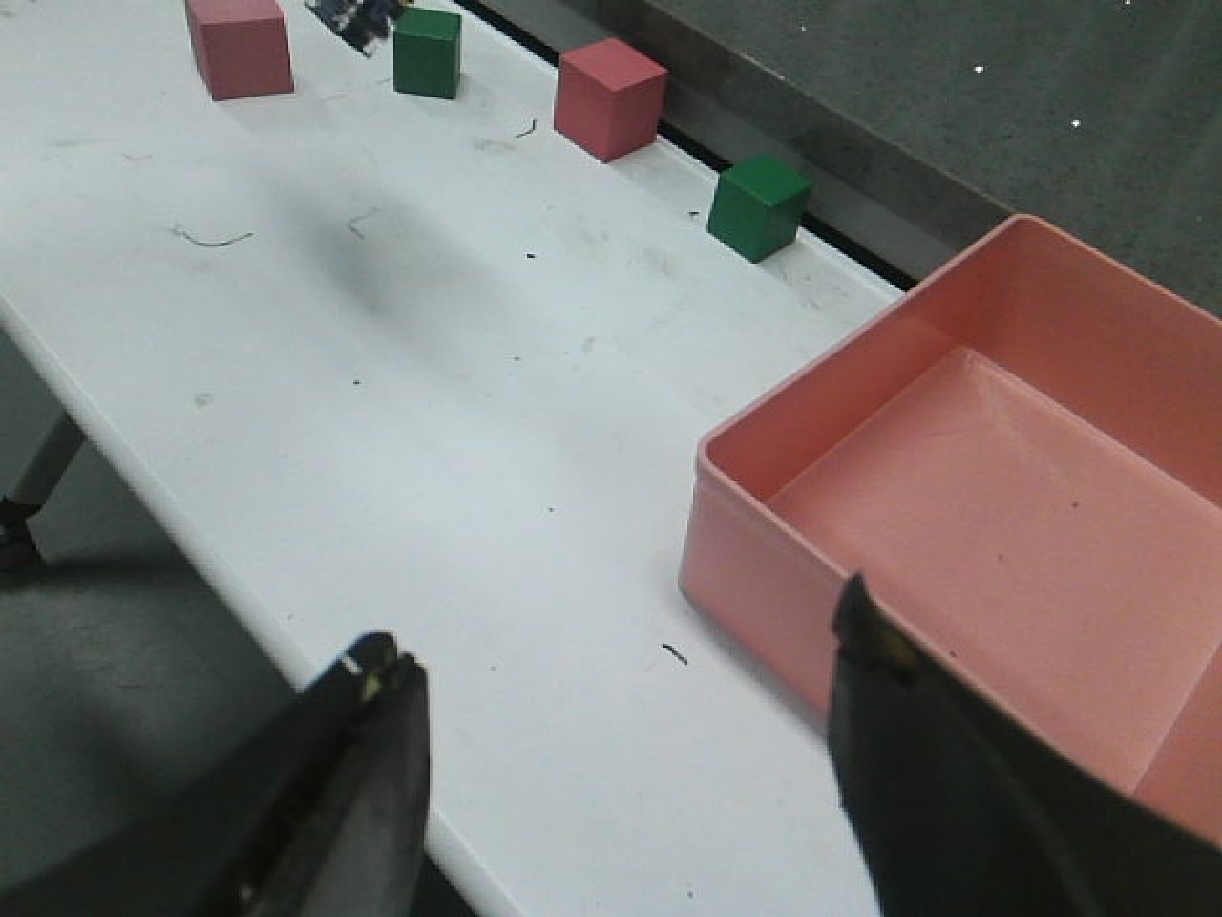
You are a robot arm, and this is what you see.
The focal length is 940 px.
1. In the real world, how wide is the pink cube at pixel <608, 94> (centimetres)? Round it. Don't use digits.
eight centimetres
2. Does the pink cube at pixel <608, 94> or the large salmon-pink plastic bin sit farther from the camera?
the pink cube
